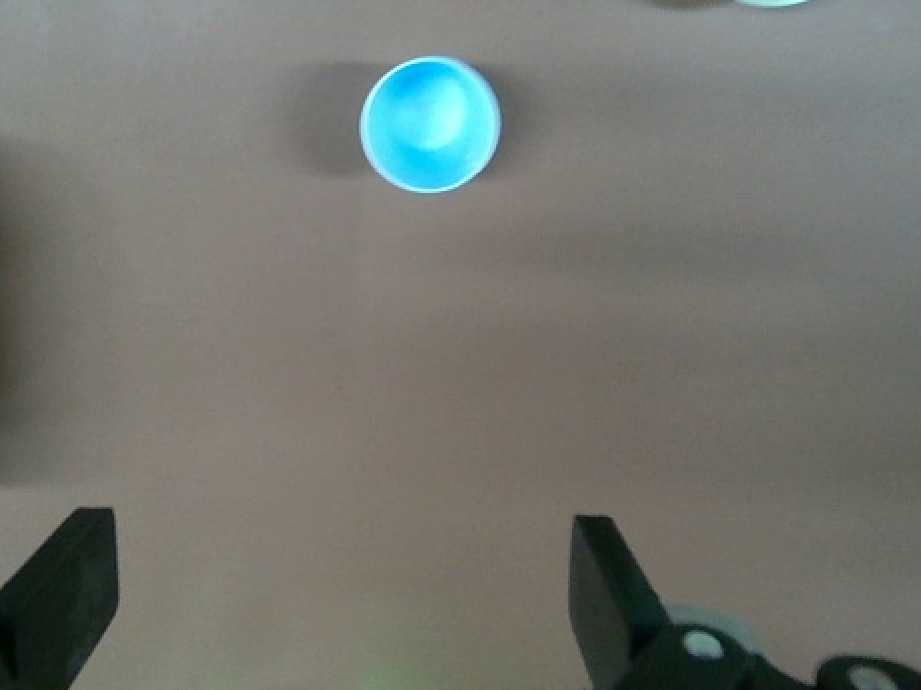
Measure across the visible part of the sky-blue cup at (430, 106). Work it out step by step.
True size ≈ 8.1 cm
Edges: (430, 56), (430, 192)
Size in the image = 192 - 56 = 136 px
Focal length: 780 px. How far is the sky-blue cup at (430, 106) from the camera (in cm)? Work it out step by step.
Depth = focal length · true size / size in the image = 780 · 8.1 / 136 = 46.5 cm
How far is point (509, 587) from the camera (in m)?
0.64
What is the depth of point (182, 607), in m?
0.64
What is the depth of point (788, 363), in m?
0.58
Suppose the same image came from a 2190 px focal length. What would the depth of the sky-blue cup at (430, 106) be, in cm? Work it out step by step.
Depth = focal length · true size / size in the image = 2190 · 8.1 / 136 = 130.4 cm
